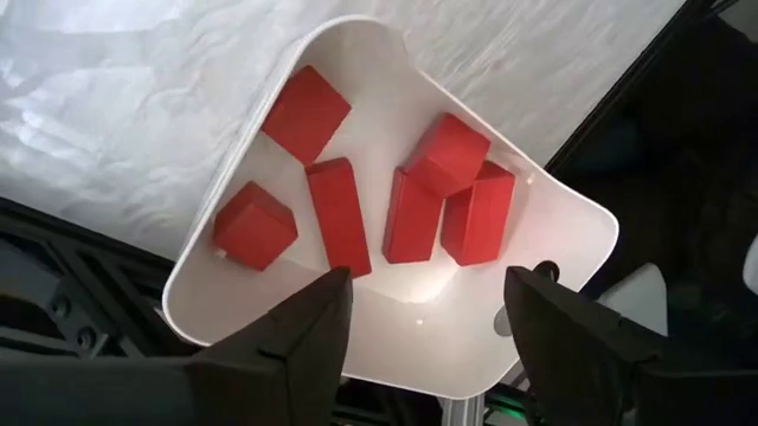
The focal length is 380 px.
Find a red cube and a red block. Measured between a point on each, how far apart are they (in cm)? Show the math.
Red cube: pixel (254, 225), depth ≈ 18.3 cm
Red block: pixel (309, 111), depth ≈ 17.2 cm
Offset across the image ≈ 5.9 cm
Depth offset = 18.3 − 17.2 = 1.1 cm
Total distance = √(offset across the image² + depth offset²) = √(5.9² + 1.1²) = 6.0 cm
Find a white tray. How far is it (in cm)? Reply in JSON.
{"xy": [428, 348], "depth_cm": 24.2}
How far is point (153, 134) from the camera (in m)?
0.188
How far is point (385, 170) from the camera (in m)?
0.231
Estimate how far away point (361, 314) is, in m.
0.235
